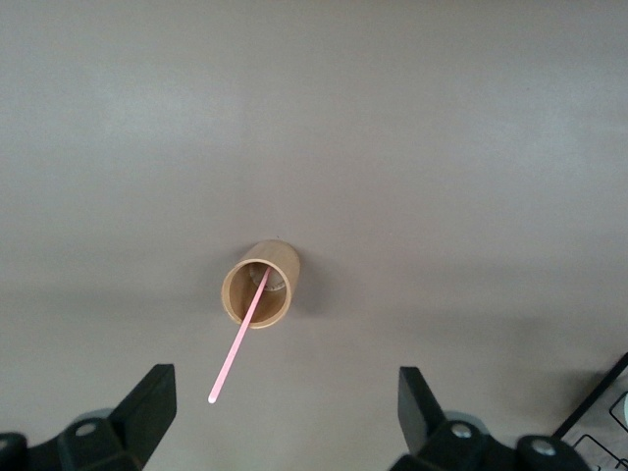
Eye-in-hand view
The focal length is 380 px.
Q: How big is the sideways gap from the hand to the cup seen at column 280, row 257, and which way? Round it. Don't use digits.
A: left: three centimetres
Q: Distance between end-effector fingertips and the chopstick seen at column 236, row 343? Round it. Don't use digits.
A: twenty-five centimetres
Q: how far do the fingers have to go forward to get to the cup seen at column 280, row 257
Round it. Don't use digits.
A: thirty centimetres
